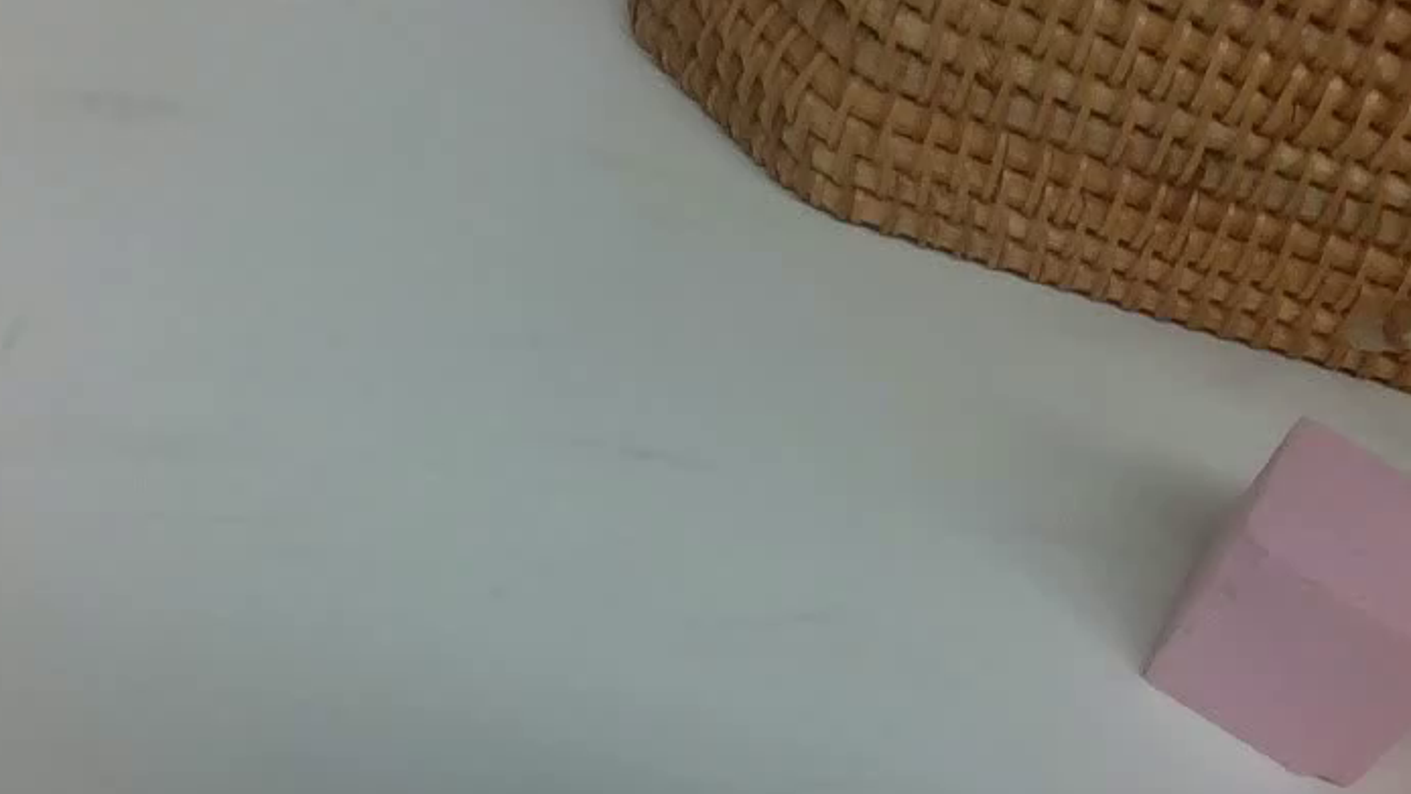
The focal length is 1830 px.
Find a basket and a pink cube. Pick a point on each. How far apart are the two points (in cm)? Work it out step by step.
Basket: pixel (1312, 51), depth ≈ 30.4 cm
Pink cube: pixel (1330, 600), depth ≈ 25.9 cm
Gap across the image ≈ 8.9 cm
Depth gap = 30.4 - 25.9 = 4.5 cm
Total distance = sqrt(gap across the image^2 + depth gap^2) = sqrt(8.9^2 + 4.5^2) = 10.0 cm
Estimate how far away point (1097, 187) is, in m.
0.33
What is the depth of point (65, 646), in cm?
22.3
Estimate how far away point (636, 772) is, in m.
0.24
